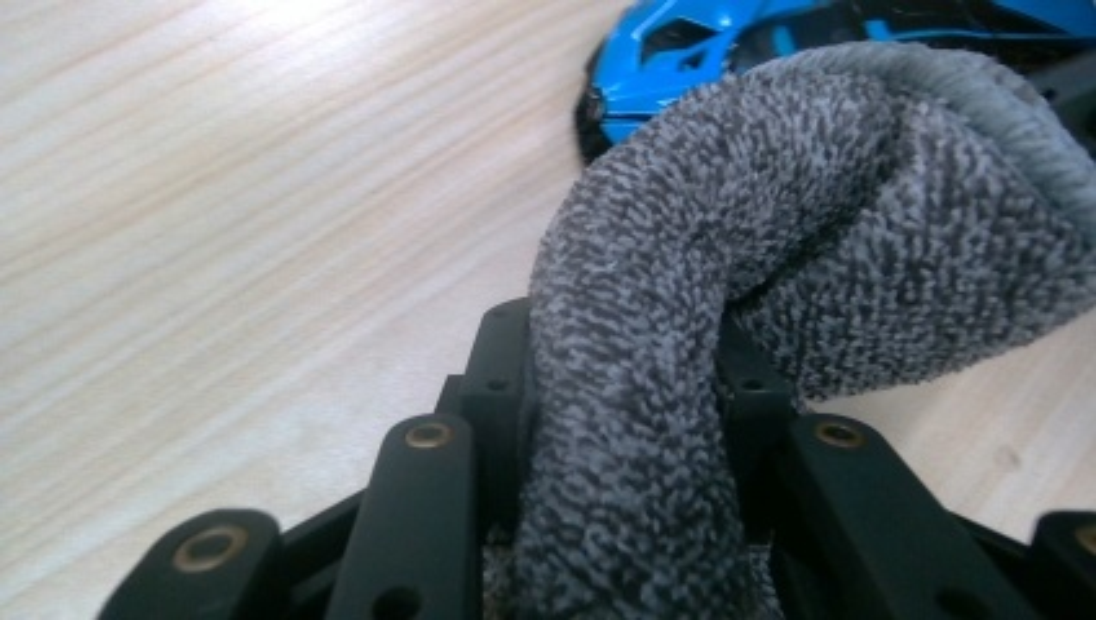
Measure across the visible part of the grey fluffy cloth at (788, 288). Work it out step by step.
Physical size ~ 9.0 cm
Opposite edges: (518, 556), (1006, 72)
Size in pixels = sqrt((1006 - 518)**2 + (556 - 72)**2) = 687 px
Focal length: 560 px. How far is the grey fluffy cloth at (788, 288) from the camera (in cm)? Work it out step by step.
Distance = focal length * physical size / size in pixels = 560 * 9.0 / 687 = 7.3 cm
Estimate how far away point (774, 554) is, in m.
0.070
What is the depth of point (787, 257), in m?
0.087
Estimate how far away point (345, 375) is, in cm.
11.9
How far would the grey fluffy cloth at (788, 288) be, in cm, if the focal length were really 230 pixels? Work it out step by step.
Distance = focal length * physical size / size in pixels = 230 * 9.0 / 687 = 3.0 cm
